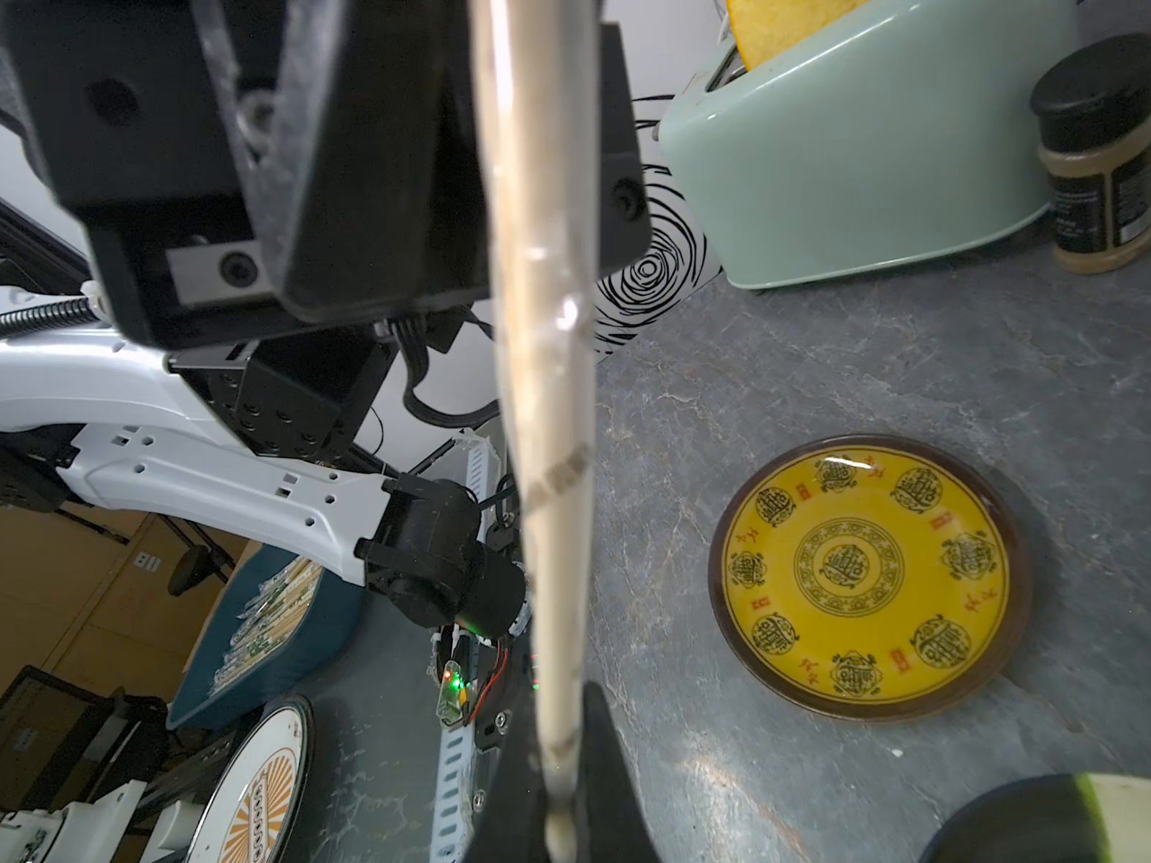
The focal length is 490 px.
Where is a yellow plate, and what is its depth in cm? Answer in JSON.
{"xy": [867, 558], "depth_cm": 26.6}
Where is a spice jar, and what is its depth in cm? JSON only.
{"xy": [1094, 98], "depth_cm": 21.4}
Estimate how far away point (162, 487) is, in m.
0.301
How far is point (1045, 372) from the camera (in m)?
0.261
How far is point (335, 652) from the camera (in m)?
0.576
